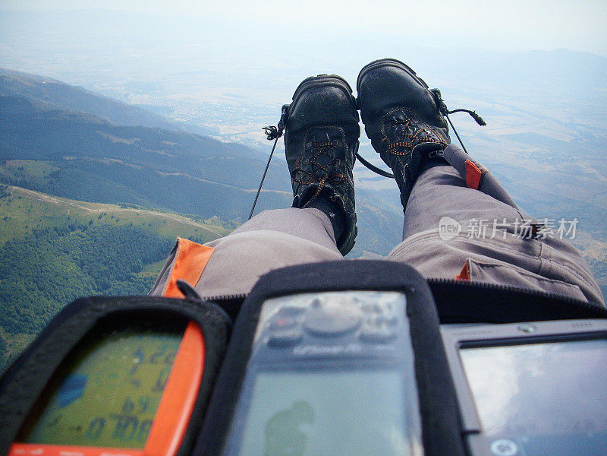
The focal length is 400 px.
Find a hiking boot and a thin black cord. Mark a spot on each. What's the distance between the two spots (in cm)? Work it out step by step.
Hiking boot: pixel (324, 152), depth ≈ 55.2 cm
Thin black cord: pixel (262, 178), depth ≈ 54.9 cm
Gap in the image plane ≈ 9.3 cm
Depth gap = 55.2 - 54.9 = 0.3 cm
Total distance = √(gap in the image plane² + depth gap²) = √(9.3² + 0.3²) = 9.3 cm
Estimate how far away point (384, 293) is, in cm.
17.1
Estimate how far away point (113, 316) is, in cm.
17.6
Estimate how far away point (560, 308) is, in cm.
19.7
